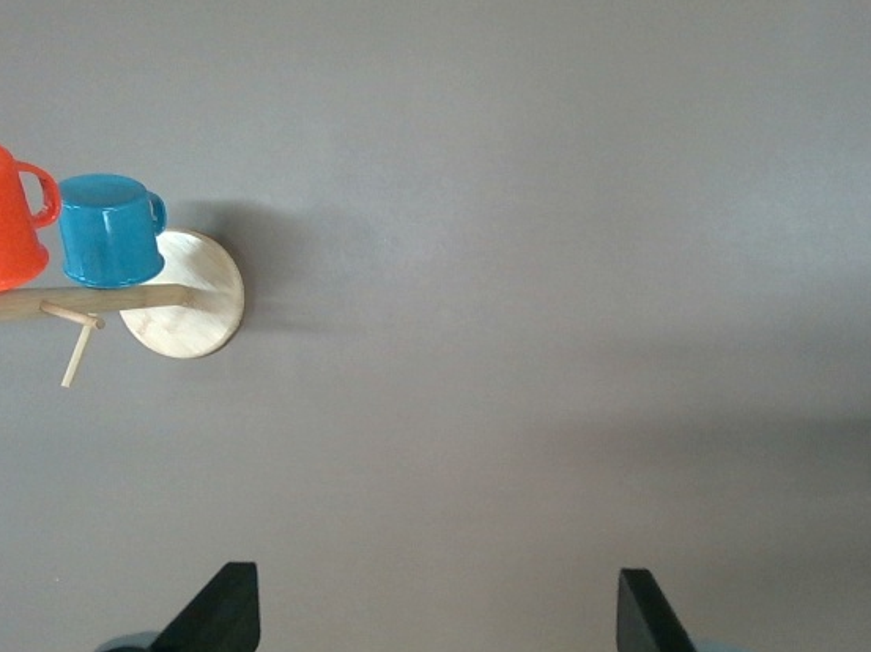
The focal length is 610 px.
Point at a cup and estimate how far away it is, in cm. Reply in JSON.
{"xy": [114, 219], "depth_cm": 45.0}
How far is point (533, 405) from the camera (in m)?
0.623
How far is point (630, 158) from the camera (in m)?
0.578
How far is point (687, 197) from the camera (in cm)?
58.2
